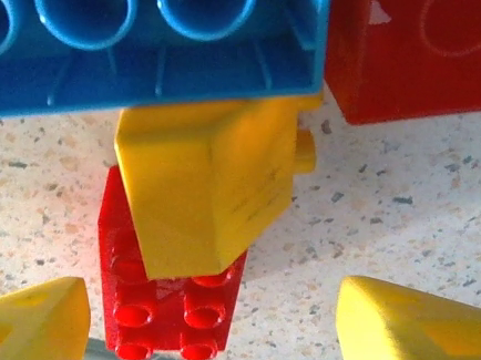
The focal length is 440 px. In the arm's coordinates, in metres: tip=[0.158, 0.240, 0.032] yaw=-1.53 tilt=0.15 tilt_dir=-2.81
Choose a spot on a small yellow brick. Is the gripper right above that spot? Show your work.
Small yellow brick: at (204, 182)
Where the gripper would land: (211, 290)
Error right in the image ≈ -0.001 m
Error up in the image ≈ 0.040 m
Image right, in the arm's axes = (cos(yaw), sin(yaw)) = (cos(-1.53), sin(-1.53)) = (0.041, -0.999)
Image up, in the arm's axes = (-sin(yaw), cos(yaw)) = (0.999, 0.041)
Move = error right × image right + error up × image up = -0.001 × (0.041, -0.999) + 0.040 × (0.999, 0.041) = (0.040, 0.003) m
New position = tip + move = (0.158, 0.240) + (0.040, 0.003) = (0.198, 0.243) m
Length of the move = √(0.040² + 0.003²) = 0.040 m
Lined up (within 0.02 m)? 0.040 ≥ 0.02, so no
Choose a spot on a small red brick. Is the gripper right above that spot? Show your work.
Small red brick: at (164, 310)
Where the gripper would land: (211, 290)
Error right in the image ≈ -0.011 m
Error up in the image ≈ -0.009 m
Image right, in the arm's axes = (cos(yaw), sin(yaw)) = (cos(-1.53), sin(-1.53)) = (0.041, -0.999)
Image up, in the arm's axes = (-sin(yaw), cos(yaw)) = (0.999, 0.041)
Move = error right × image right + error up × image up = -0.011 × (0.041, -0.999) + (-0.009) × (0.999, 0.041) = (-0.009, 0.011) m
New position = tip + move = (0.158, 0.240) + (-0.009, 0.011) = (0.149, 0.251) m
Length of the move = √((-0.009)² + 0.011²) = 0.014 m
Lined up (within 0.02 m)? 0.014 < 0.02, so yes
